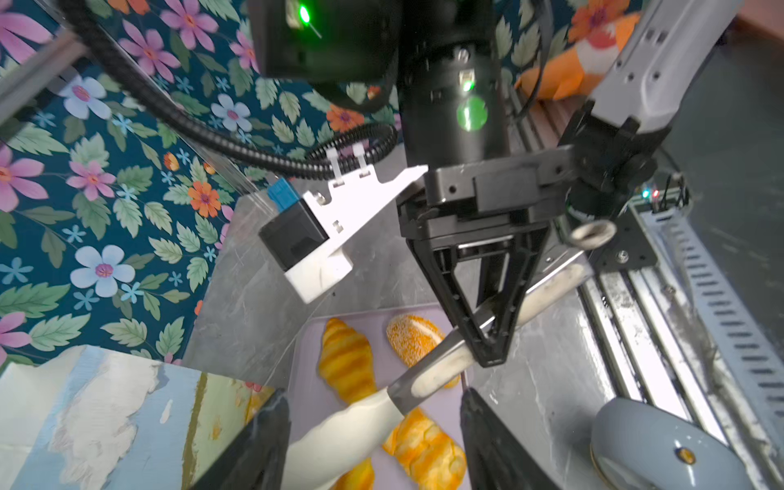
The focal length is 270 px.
- hand lined up w/ the long utensil near column 437, row 369 to within 3.6 centimetres? Reply YES or NO.
= NO
- Would a 40 centimetres advance of the TCP along its approach vector fall short of the croissant near column 345, row 360? Reply YES or NO.
= NO
- How far to go forward till I'm level with the seeded bun near column 414, row 340? Use centimeters. Just the number.
= 20.0
- What's the distance to the long utensil near column 437, row 369 from the camera position? Use centimeters. Just the number.
= 15.8
